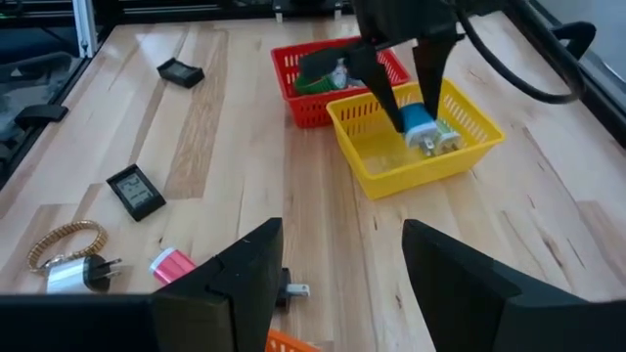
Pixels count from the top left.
If you stretched a string from the spot at <129, 79> straight to the spot at <600, 206>, how long would it be (inches)? Round it. 25
What distance is the spot at <271, 150> from the camera at (inches)? Round it. 15
In this picture, how far from the camera is the spot at <129, 79> (inches)? Round it. 19
Give me the depth of the spot at <16, 138>. [inches] Round it. 16
